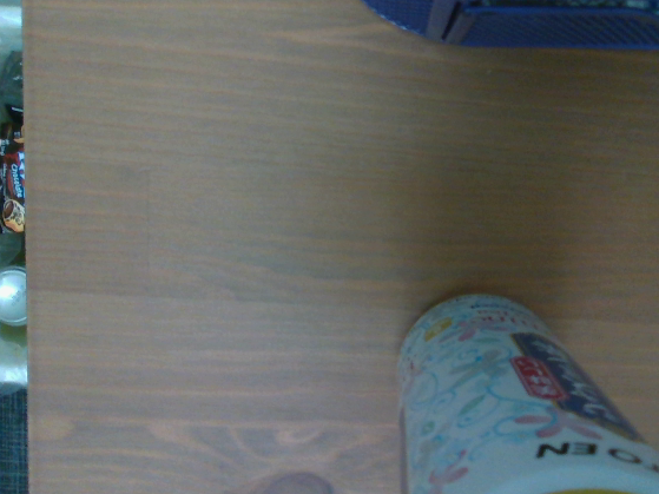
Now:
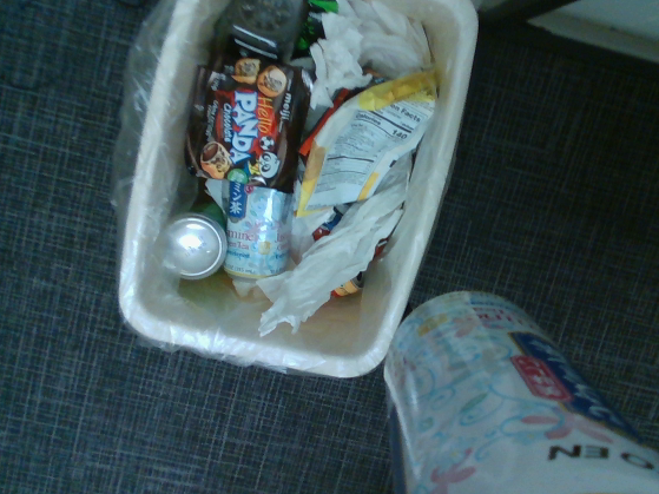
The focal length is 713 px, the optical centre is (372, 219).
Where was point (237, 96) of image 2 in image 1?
[20, 155]
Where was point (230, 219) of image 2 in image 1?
hidden
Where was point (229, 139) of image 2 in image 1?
[20, 194]
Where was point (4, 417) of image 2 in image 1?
out of view
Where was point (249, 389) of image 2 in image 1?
hidden
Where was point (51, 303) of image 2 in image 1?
out of view
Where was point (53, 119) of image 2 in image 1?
out of view
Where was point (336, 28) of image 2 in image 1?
hidden
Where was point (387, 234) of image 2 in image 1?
hidden
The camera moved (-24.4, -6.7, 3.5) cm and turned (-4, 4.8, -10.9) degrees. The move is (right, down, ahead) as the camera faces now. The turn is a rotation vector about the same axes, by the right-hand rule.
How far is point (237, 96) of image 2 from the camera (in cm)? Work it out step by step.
In image 1: (20, 155)
Lens distortion: small
Corrected for the turn = (20, 155) rotated by (4, -4.8, 10.9) degrees = (-38, 25)
Parallax in x = -38 - 237 = -275 px
Pixels from centre = -38 - 372 = -410 px
Depth = (focal length · move right - pixels from centre · move ahead) / parallax = (713 · (-24.4) - (-410) · 3.5) / (-275) = (-17397.2 - (-1435)) / (-275) = -15962.2 / (-275) = 58.0 cm
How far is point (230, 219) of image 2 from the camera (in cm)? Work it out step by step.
In image 1: hidden, so can't triangulate
Depth ≈ 61.7 cm
